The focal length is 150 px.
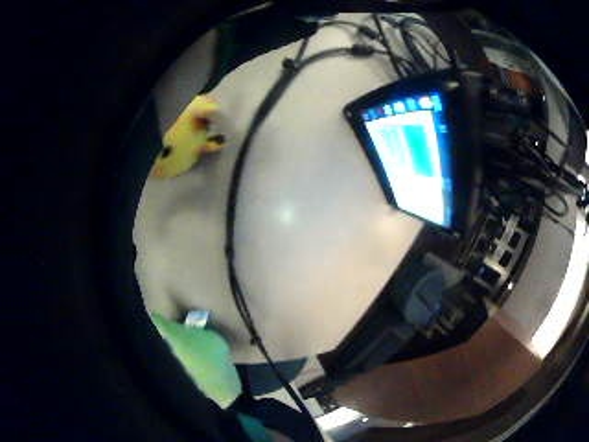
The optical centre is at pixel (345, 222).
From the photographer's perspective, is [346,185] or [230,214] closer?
[230,214]

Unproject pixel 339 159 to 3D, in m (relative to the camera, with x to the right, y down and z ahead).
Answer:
(-0.006, -0.065, 0.146)

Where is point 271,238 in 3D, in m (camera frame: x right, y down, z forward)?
(-0.074, 0.016, 0.140)

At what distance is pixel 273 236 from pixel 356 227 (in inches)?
3.84

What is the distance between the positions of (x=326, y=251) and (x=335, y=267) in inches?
1.28

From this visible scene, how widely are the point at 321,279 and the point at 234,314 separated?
13.4cm

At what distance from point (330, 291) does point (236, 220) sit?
0.515 feet

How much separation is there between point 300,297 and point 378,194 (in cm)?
16.8

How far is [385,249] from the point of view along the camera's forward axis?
22.9 cm

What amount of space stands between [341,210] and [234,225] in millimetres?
113

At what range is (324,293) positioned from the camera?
197 millimetres

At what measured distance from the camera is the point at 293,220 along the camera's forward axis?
5.71 inches

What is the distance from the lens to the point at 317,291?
0.193 metres

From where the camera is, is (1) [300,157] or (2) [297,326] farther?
(2) [297,326]

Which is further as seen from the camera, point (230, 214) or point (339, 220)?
point (339, 220)

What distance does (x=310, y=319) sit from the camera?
20.2cm

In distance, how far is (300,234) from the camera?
0.154 metres

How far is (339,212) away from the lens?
0.167 meters

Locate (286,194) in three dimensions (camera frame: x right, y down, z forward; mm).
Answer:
(-55, -27, 133)

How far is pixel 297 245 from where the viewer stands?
0.514 feet

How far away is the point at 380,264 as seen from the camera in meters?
0.236
